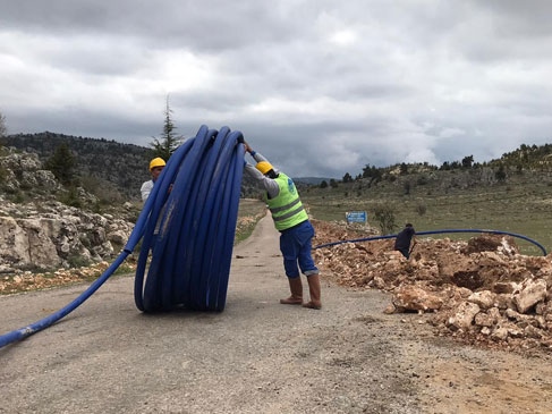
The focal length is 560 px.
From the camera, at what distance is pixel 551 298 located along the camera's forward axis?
18.4ft

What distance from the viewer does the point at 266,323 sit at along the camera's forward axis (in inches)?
248

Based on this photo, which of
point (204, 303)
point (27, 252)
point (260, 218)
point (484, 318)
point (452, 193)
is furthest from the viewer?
point (452, 193)

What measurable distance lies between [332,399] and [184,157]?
3864 mm

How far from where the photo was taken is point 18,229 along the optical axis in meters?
17.2

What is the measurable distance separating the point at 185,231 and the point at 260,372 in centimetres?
234

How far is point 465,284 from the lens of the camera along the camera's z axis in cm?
791

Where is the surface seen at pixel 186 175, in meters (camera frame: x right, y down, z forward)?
(-1.03, -0.36, 6.48)

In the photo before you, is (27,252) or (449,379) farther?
(27,252)

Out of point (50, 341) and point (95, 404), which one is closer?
point (95, 404)

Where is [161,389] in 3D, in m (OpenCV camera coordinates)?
(-0.86, 1.37, 4.26)

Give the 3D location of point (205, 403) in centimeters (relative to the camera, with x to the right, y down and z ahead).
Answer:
(-49, 138, 396)

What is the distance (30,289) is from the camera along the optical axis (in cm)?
1025

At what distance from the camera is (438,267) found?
8566 mm

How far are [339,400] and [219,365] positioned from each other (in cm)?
128

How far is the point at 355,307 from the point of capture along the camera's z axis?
7.09m

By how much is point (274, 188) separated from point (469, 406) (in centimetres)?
363

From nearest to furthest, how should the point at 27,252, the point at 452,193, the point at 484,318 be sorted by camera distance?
the point at 484,318, the point at 27,252, the point at 452,193

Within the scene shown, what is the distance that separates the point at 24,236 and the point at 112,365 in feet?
45.3

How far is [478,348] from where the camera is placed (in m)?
5.07

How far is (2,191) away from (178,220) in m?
25.2

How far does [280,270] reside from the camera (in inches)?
487

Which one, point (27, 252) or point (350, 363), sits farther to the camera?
point (27, 252)
